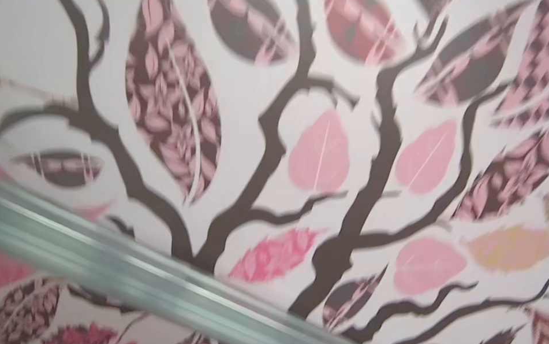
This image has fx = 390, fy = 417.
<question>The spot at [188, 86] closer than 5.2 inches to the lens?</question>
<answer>no</answer>
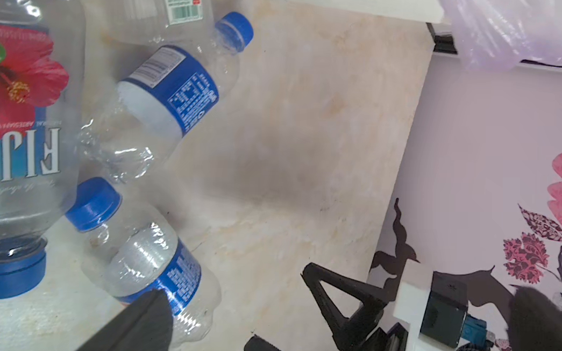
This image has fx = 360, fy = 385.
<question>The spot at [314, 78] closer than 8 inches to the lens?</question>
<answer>no</answer>
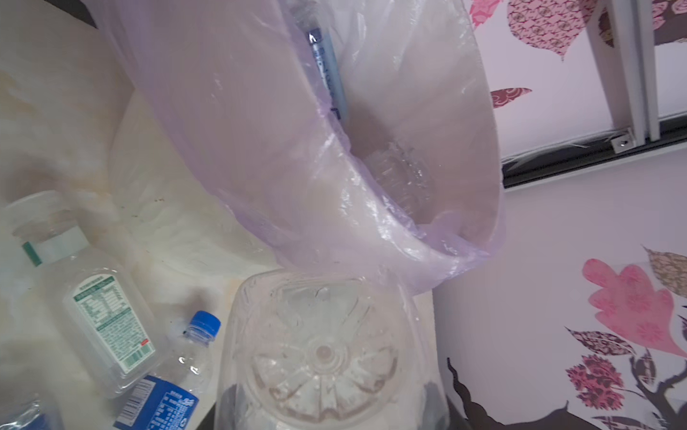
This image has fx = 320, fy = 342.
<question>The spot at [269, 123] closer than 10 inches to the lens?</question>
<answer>yes</answer>
